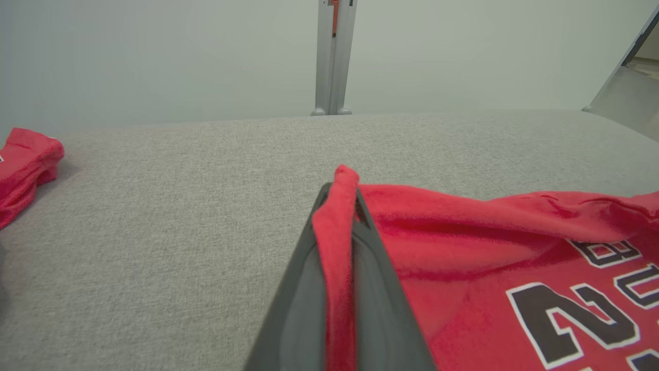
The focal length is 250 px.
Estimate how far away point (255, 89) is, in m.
0.57
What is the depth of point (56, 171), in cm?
21.1
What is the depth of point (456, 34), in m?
0.59
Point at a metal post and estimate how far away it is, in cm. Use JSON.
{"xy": [333, 56], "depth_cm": 57.2}
